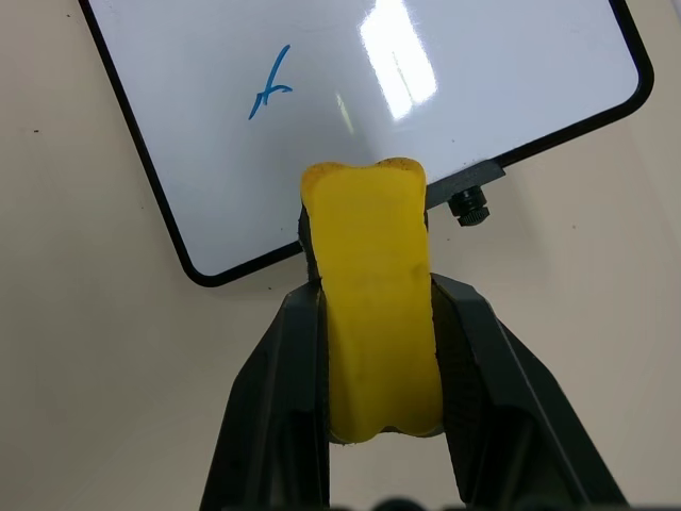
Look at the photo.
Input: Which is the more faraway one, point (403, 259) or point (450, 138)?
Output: point (450, 138)
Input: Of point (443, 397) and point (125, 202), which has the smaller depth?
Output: point (443, 397)
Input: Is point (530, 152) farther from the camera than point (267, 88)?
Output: No
